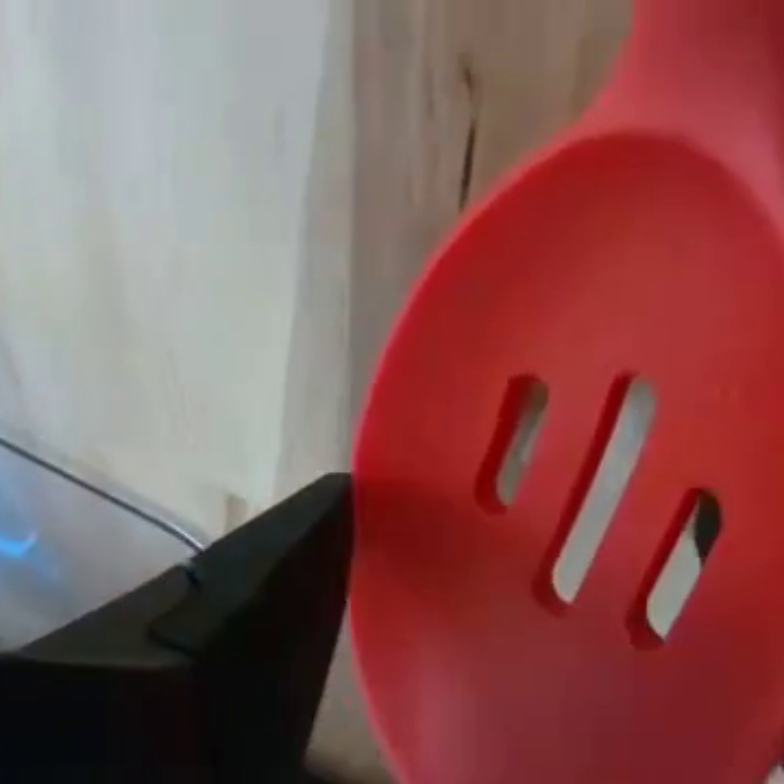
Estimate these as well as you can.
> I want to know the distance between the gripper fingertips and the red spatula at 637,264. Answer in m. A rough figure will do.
About 0.05m.
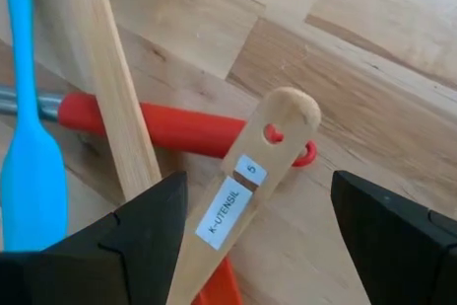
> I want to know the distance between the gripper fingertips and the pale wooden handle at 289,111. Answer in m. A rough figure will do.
About 0.03m.
